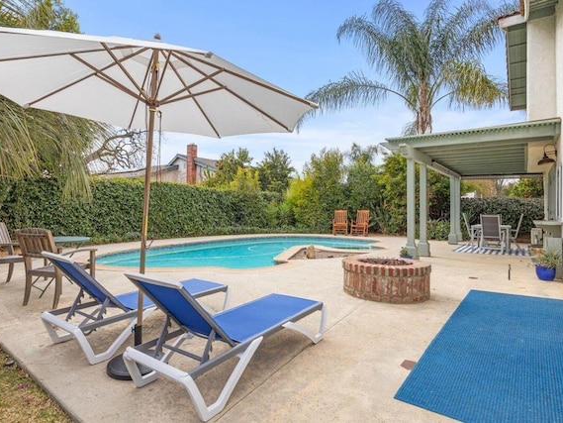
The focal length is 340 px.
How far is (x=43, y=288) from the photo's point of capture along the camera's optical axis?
17.4ft

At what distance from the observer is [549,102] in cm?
854

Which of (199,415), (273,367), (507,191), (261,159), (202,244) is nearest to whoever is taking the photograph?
(199,415)

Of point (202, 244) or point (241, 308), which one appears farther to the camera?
point (202, 244)

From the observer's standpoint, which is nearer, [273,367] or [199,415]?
[199,415]

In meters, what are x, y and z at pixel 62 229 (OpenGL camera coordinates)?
(-7.09, -0.58, -10.88)

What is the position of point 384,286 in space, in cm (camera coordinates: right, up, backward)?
(143, -105, -481)

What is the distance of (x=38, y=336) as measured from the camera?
340 cm

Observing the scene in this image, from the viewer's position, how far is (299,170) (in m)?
19.9

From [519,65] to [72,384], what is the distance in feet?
40.8

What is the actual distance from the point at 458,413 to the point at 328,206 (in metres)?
15.4

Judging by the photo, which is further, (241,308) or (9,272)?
(9,272)

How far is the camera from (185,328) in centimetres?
264

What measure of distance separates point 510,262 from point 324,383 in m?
8.12

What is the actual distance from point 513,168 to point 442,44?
5.39 m

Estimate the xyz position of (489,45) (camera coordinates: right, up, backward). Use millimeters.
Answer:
(7714, 6183, -12990)

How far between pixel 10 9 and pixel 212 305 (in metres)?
3.96

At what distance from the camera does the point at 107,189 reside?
1238 centimetres

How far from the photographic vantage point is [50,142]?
4327 millimetres

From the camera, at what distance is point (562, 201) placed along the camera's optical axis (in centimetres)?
691

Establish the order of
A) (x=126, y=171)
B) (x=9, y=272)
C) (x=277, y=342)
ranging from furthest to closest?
(x=126, y=171), (x=9, y=272), (x=277, y=342)

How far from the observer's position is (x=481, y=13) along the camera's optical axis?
13.1m

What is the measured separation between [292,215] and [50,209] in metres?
11.3
